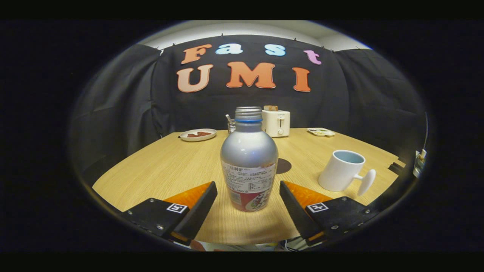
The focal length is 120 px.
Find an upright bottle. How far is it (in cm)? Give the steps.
Location: (248, 163)
Endpoints: (221, 159), (278, 159)
Size in pixels = 278 - 221 = 57 px
Real size ~ 6.3 cm
Depth = focal length * real size / size in pixels = 120 * 6.3 / 57 = 13.3 cm
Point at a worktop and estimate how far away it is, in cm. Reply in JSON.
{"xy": [166, 166], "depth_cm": 30.8}
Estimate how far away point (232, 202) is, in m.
0.17
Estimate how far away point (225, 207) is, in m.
0.17
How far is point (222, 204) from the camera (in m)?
0.18
